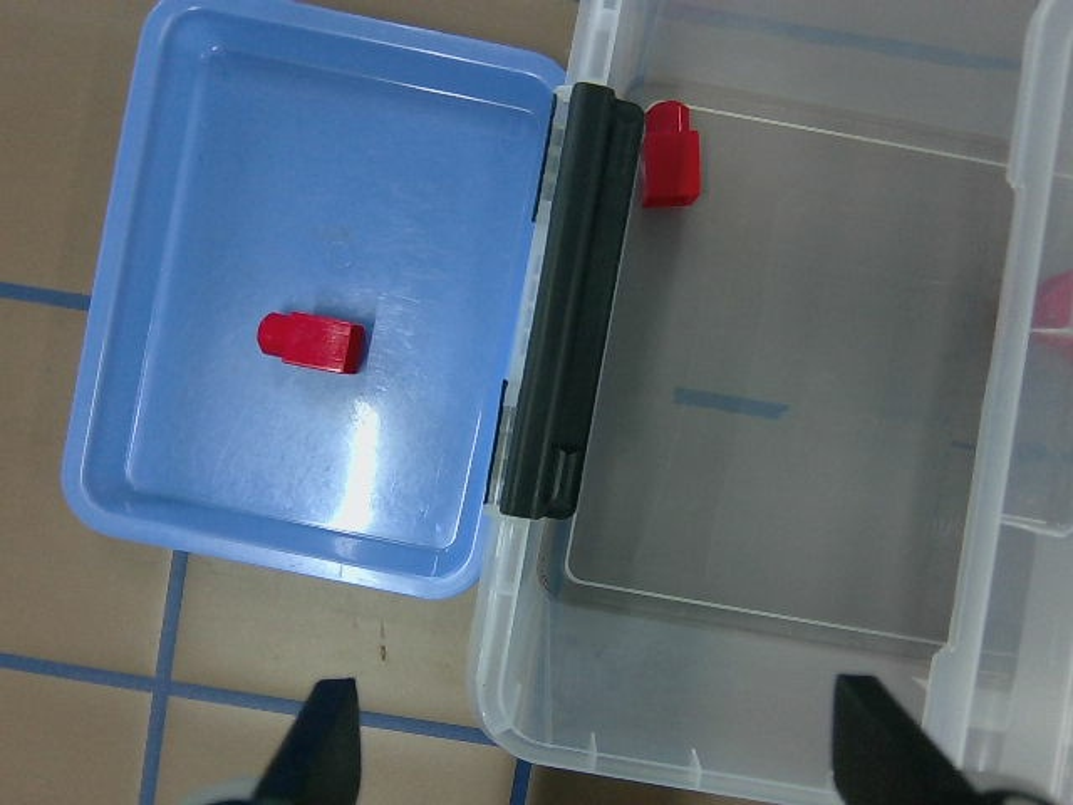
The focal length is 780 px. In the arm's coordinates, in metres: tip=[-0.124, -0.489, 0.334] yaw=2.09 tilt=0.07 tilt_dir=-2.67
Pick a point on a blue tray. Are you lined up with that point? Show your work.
Blue tray: at (329, 163)
Where the gripper would land: (569, 526)
Error right in the image: about -0.143 m
Error up in the image: about 0.198 m
Image right, in the arm's axes = (cos(yaw), sin(yaw)) = (cos(2.09), sin(2.09)) = (-0.496, 0.868)
Image up, in the arm's axes = (-sin(yaw), cos(yaw)) = (-0.868, -0.496)
Move = error right * image right + error up * image up = -0.143 * (-0.496, 0.868) + 0.198 * (-0.868, -0.496) = (-0.101, -0.222) m
Target = tip + move = (-0.124, -0.489) + (-0.101, -0.222) = (-0.225, -0.711) m
Length of the move = sqrt((-0.101)^2 + (-0.222)^2) = 0.244 m
Lined up (within 0.02 m)? 0.244 >= 0.02, so no
